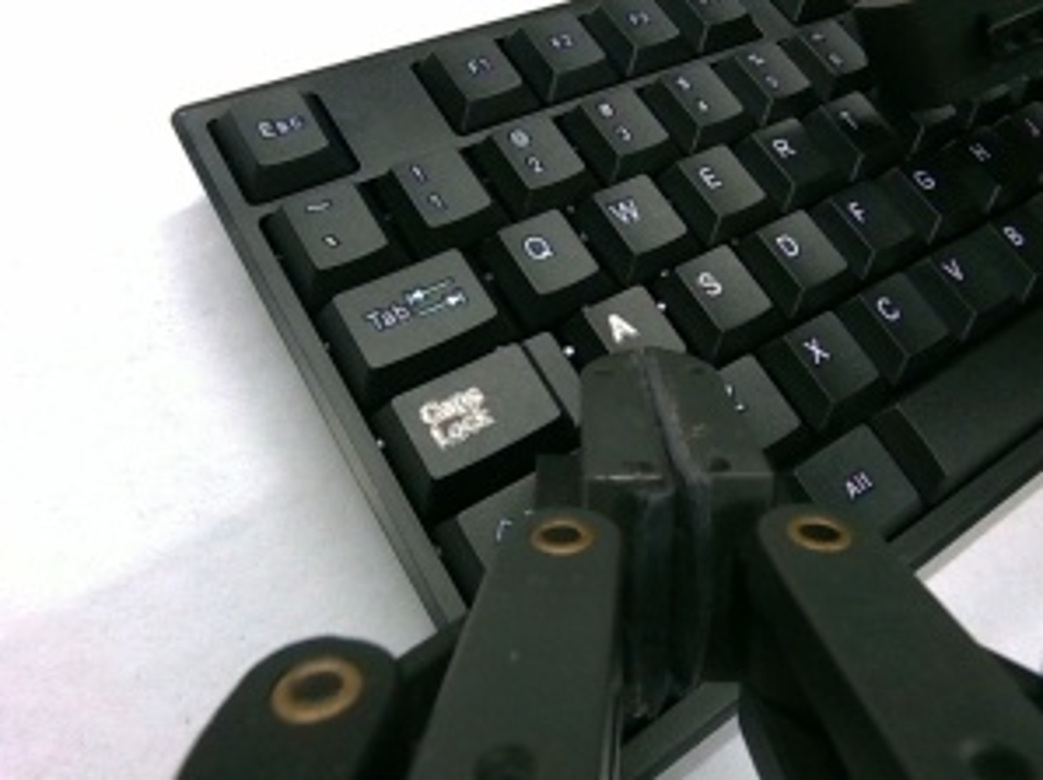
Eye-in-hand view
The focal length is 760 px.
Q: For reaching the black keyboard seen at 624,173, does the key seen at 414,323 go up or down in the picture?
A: up
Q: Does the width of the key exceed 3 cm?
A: No.
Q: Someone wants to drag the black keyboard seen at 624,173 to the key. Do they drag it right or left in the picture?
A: left
